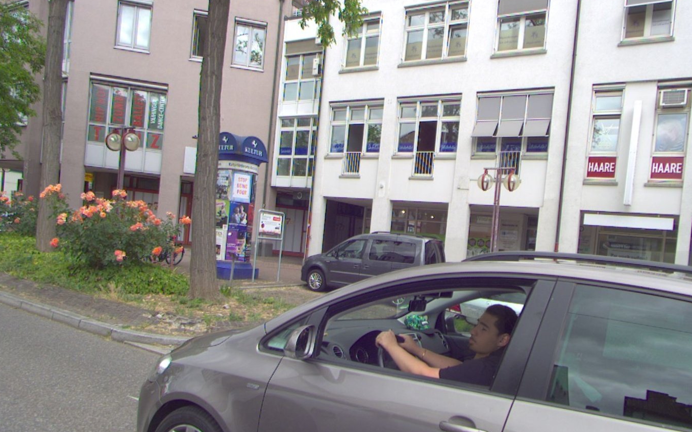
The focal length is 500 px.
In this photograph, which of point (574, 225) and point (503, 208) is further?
point (503, 208)

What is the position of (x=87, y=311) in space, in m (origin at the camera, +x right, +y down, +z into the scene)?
(-3.75, 1.35, 7.61)

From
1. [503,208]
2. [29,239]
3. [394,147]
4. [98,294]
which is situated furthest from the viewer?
[394,147]

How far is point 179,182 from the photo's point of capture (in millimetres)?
24444

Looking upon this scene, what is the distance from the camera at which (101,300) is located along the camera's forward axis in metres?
7.87

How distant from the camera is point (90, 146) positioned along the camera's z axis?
24.2 metres

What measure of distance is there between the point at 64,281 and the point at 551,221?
1350cm

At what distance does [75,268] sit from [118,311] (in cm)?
305

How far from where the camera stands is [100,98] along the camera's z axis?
24.3m

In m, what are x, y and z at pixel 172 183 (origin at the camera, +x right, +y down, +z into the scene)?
(-7.98, -1.41, 24.34)

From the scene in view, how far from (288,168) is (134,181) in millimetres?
8259

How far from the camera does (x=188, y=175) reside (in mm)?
24423

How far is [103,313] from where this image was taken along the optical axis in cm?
744

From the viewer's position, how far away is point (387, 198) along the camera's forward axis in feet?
64.4

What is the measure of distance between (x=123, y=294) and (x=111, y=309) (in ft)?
4.78

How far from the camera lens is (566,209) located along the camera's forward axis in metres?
15.7

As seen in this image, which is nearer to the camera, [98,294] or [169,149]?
[98,294]

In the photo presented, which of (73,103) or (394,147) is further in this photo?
(73,103)

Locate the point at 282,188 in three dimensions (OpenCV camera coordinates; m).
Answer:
(-3.08, -1.25, 25.55)

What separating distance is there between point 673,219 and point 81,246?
15139mm

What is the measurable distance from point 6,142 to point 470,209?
693 inches

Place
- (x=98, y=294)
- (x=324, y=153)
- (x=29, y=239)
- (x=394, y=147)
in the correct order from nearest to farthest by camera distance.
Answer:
(x=98, y=294) < (x=29, y=239) < (x=394, y=147) < (x=324, y=153)

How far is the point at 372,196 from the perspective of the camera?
20.1 m
